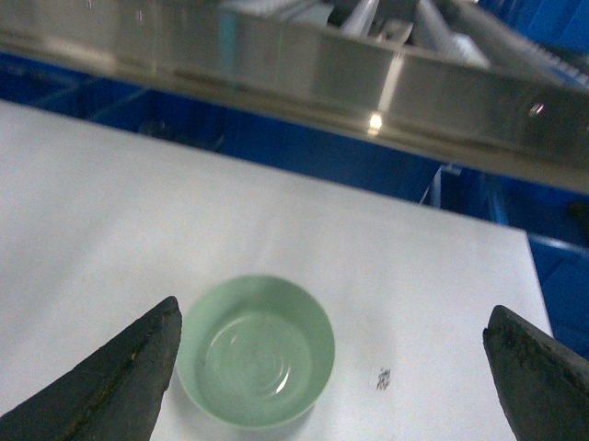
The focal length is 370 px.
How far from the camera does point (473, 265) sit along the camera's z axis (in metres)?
0.423

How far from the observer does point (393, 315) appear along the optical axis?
1.180 ft

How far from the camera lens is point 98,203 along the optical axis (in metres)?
0.415

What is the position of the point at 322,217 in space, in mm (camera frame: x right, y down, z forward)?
(25, -13, 444)

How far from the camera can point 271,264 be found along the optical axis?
382 mm

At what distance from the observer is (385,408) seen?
0.299 m

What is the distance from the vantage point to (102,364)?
0.240ft

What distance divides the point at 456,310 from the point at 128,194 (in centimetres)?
38.4

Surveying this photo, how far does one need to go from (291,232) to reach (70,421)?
35.9cm

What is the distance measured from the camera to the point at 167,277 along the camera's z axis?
0.356 metres

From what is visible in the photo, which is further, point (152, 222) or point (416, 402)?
point (152, 222)

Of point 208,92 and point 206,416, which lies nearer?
point 206,416

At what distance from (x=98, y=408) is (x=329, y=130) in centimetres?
40.1

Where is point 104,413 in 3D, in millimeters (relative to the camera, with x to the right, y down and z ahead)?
(-35, 33, 66)

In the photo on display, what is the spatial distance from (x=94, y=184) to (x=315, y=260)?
0.277 meters

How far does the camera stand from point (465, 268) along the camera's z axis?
1.371ft

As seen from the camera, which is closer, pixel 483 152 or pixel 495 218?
pixel 483 152

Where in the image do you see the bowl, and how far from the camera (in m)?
(255, 350), 0.316 m
